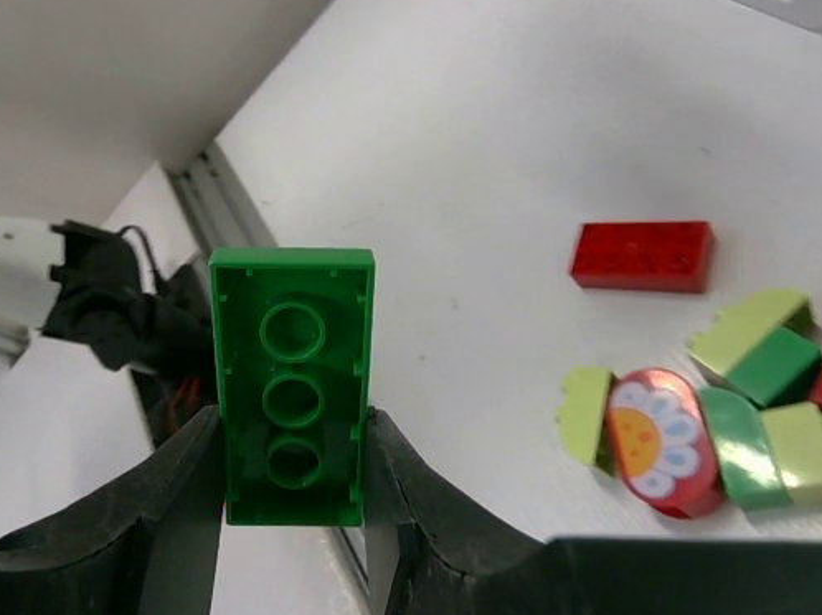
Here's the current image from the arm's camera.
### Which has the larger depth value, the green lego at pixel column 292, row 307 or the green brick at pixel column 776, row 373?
the green brick

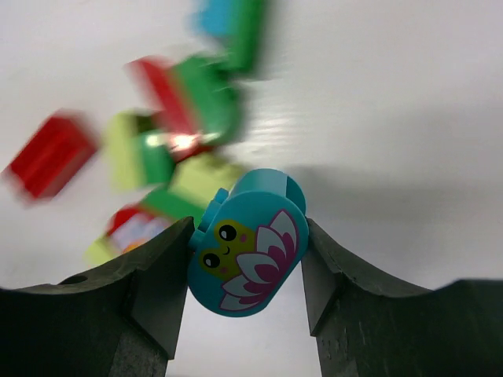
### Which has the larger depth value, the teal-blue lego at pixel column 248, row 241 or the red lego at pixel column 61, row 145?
the red lego

